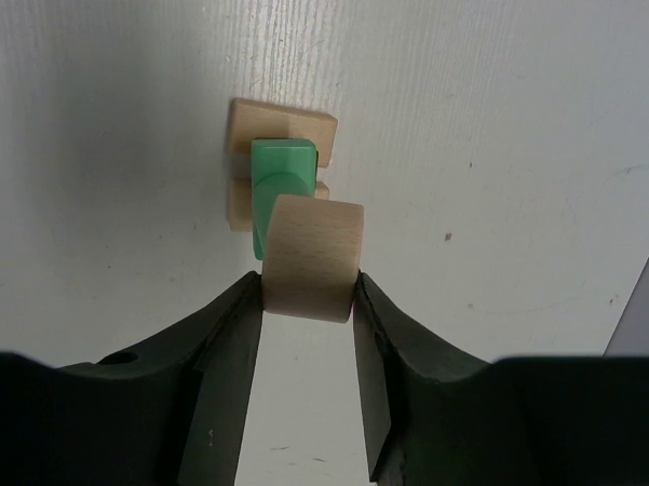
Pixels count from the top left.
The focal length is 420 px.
Left/right offset of the mint green block located at (283, 162) with respect to the end effector?
Answer:
14 mm left
Tell me whether the pale tan block located at (254, 119) or the pale rounded block located at (314, 234) is closer to the end effector's fingertips.
Answer:
The pale rounded block
How far in front of the tool tip does the mint green block located at (283, 162) sit along the tool axis, ignoring sideways offset?
Answer:
72 mm
